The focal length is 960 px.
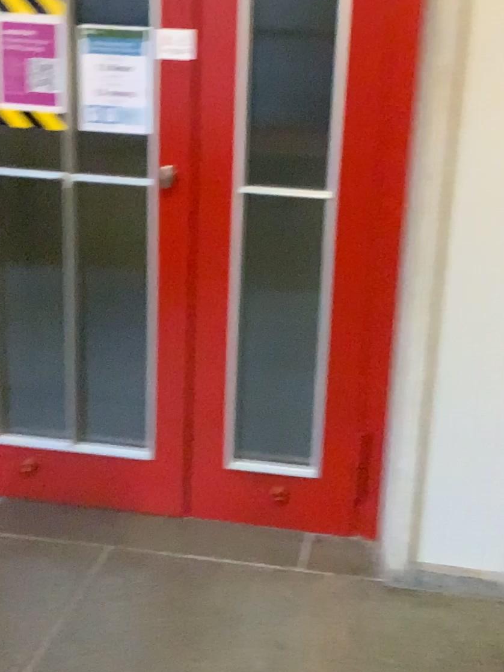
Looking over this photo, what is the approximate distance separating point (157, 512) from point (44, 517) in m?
0.36

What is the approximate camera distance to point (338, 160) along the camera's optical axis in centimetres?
271

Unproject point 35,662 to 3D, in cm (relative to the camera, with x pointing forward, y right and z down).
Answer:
(235, -52, 79)

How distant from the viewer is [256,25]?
2.68 metres

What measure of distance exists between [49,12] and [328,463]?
1.57m

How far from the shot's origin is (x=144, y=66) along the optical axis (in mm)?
2761

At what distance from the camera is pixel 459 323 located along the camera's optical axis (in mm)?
2550

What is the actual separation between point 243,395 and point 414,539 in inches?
26.4

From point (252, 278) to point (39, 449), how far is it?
921 millimetres

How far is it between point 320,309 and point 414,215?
19.2 inches

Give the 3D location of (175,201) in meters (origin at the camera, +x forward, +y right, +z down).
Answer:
(2.84, -0.23, -0.40)

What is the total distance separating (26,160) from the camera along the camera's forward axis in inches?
115

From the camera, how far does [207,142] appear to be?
9.08 feet

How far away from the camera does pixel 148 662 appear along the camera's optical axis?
2377mm

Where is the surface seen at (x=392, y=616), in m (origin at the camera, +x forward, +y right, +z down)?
(2.61, 0.38, 0.76)

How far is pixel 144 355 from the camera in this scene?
2978 millimetres

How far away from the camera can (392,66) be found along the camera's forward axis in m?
2.59
